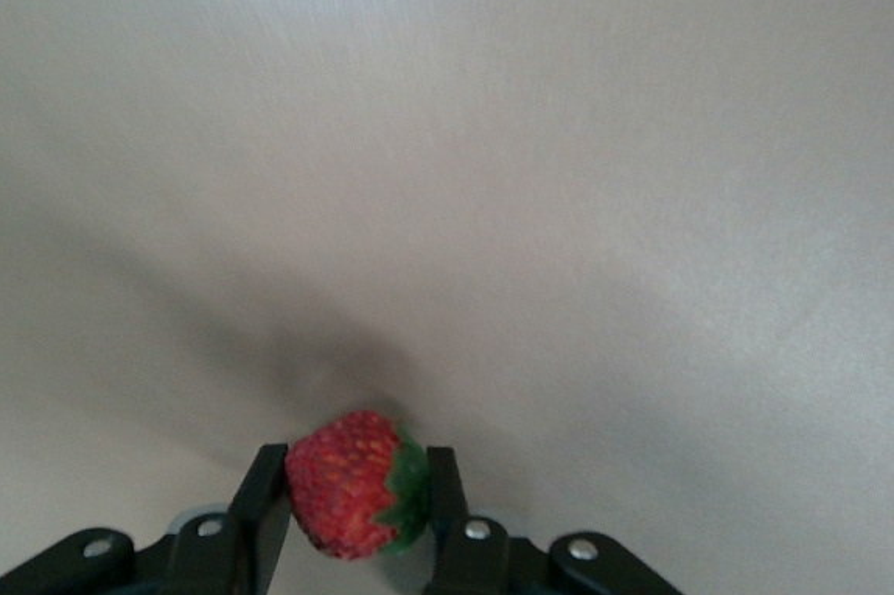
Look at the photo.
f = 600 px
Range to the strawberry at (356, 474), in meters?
0.129 meters
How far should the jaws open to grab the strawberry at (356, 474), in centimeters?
3.0 centimeters
